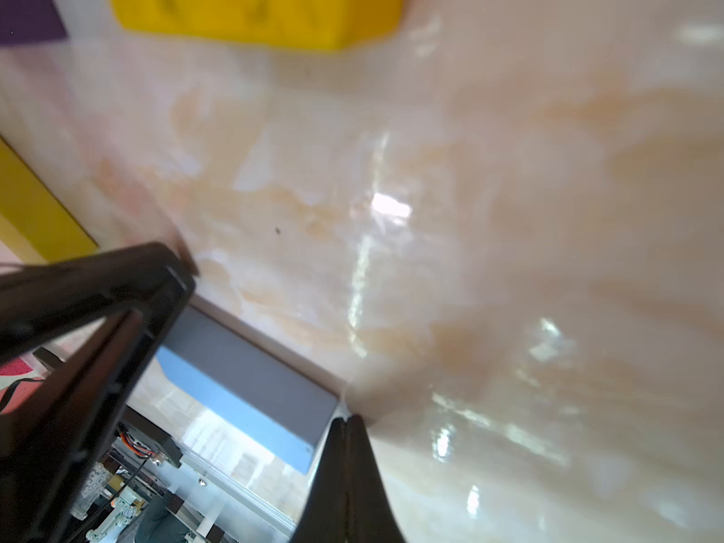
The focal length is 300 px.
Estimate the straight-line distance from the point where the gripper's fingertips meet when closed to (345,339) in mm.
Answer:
37

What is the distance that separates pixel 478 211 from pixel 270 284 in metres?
0.053

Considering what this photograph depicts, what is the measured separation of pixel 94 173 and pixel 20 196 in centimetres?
3.8

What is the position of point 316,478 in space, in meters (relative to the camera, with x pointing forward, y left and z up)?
(0.071, 0.011, -0.045)

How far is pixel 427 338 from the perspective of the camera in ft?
0.218

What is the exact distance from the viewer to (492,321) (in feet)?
0.189

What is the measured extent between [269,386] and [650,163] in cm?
9.5

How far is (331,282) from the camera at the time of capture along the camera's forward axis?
0.068m

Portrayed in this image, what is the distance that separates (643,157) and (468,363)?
0.043 metres

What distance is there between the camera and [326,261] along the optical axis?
0.213 ft

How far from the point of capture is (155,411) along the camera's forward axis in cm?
24.1

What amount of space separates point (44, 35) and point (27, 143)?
0.173 feet

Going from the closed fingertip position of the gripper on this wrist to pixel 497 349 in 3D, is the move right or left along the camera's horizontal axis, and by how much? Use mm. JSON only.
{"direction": "right", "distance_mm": 32}

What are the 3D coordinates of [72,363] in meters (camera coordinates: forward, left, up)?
(0.075, 0.076, -0.022)

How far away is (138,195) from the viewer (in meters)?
0.079

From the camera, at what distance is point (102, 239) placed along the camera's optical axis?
10.2cm

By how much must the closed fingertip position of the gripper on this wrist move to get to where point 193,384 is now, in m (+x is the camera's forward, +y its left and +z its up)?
(0.004, 0.051, 0.013)

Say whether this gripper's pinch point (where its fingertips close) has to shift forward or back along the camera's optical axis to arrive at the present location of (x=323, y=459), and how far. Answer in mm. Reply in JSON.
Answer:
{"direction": "back", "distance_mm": 19}

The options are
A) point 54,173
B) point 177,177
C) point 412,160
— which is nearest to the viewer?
point 412,160

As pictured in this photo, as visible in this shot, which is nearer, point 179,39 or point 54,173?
point 179,39

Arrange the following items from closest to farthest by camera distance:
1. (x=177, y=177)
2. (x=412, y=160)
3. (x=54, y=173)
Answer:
(x=412, y=160) → (x=177, y=177) → (x=54, y=173)

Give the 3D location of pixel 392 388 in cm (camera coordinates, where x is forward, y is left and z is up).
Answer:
(8.2, -0.8, -2.9)

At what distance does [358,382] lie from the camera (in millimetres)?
87

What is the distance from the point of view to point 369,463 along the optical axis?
0.250ft

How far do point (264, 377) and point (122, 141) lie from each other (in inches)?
2.78

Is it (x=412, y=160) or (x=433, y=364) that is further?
(x=433, y=364)
